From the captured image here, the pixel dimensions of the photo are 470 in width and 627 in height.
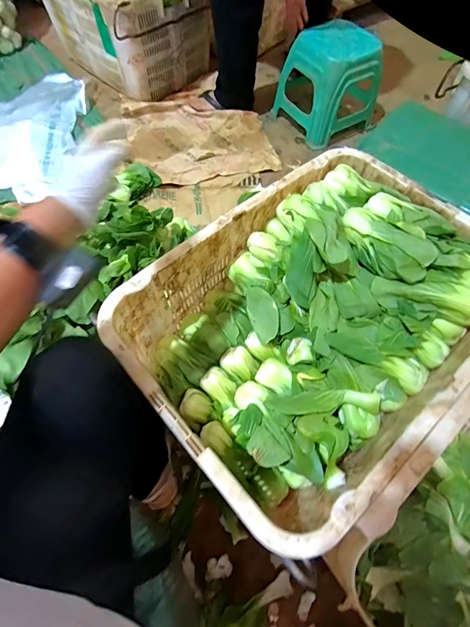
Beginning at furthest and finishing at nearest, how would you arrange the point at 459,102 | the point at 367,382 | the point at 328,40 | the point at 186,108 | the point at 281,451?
the point at 186,108
the point at 328,40
the point at 459,102
the point at 367,382
the point at 281,451

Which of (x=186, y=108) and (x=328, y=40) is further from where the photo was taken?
(x=186, y=108)

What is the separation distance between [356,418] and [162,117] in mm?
1328

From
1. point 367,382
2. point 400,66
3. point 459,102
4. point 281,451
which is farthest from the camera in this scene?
point 400,66

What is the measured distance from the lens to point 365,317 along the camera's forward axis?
1.992ft

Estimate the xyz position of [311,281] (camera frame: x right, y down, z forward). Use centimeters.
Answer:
(15.2, -6.4, 62.4)

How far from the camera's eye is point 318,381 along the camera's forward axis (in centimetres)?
57.9

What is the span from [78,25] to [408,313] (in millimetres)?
1551

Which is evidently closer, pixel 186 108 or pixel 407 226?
pixel 407 226

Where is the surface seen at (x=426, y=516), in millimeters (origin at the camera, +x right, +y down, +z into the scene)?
(357, 378, 586)

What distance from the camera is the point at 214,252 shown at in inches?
24.81

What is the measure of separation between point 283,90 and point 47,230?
1259 millimetres

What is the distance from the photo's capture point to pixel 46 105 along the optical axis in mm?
1236

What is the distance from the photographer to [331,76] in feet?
3.37

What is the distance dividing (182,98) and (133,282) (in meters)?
1.15

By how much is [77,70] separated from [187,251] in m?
1.67

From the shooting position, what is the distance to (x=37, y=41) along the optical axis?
4.846 ft

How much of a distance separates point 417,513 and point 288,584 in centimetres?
28.7

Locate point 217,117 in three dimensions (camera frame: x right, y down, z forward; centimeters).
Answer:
(-7.0, -78.6, 126.1)

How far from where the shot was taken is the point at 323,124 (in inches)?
44.58

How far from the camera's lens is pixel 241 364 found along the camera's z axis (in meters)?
0.63

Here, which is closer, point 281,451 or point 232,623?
point 281,451

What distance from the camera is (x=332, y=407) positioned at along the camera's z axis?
544 millimetres
